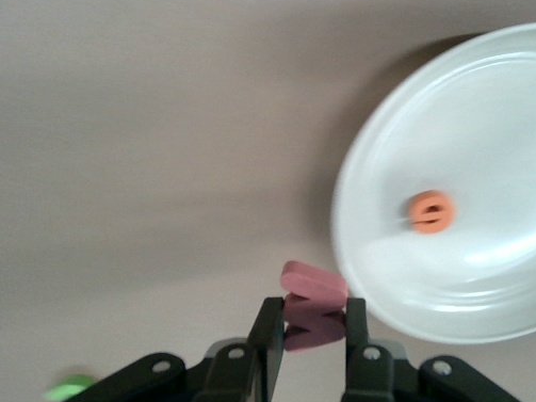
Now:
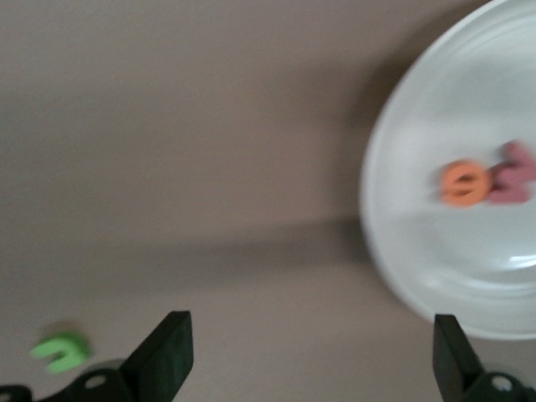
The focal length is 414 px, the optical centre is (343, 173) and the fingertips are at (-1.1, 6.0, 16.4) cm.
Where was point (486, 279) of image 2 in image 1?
[458, 290]
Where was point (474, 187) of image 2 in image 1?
[441, 216]
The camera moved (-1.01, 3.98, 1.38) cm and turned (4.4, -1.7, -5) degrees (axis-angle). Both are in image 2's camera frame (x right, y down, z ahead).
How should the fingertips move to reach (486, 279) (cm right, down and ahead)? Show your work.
In image 1: (458, 290)
Lens distortion: small
With the camera's turn undone = (458, 290) rotated by (-4.4, 1.7, 5) degrees = (462, 337)
Parallax in y = 337 − 279 = 58 px
Pixels from centre = 337 − 173 = 164 px
Depth = (focal length × move down − pixels from centre × move ahead) / parallax = (414 × 3.98 − 164 × 1.38) / 58 = (1647.72 − 226.32) / 58 = 1421.4 / 58 = 24.5 cm
Right of the camera = (x − centre x) × depth / focal length = (486 − 343) × 24.5 / 414 = 8.5 cm
Down from the camera = (y − centre y) × depth / focal length = (279 − 173) × 24.5 / 414 = 6.3 cm
From the fingertips = (right, down, depth) − fingertips = (8.5, 6.3, 24.5) − (-1.1, 6.0, 16.4) = (9.6, 0.3, 8.1) cm
If I closed now, would that point be between the fingertips? no
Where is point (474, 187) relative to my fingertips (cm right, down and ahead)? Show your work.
In image 1: (441, 216)
Lens distortion: small
With the camera's turn undone = (441, 216) rotated by (-4.4, 1.7, 5) degrees = (450, 258)
Parallax in y = 258 − 187 = 71 px
Pixels from centre = 258 − 173 = 85 px
Depth = (focal length × move down − pixels from centre × move ahead) / parallax = (414 × 3.98 − 85 × 1.38) / 71 = (1647.72 − 117.3) / 71 = 1530.42 / 71 = 21.6 cm
Right of the camera = (x − centre x) × depth / focal length = (474 − 343) × 21.6 / 414 = 6.8 cm
Down from the camera = (y − centre y) × depth / focal length = (187 − 173) × 21.6 / 414 = 0.7 cm
From the fingertips = (right, down, depth) − fingertips = (6.8, 0.7, 21.6) − (-1.1, 6.0, 16.4) = (7.9, -5.3, 5.2) cm
If I closed now, would that point be between the fingertips? no
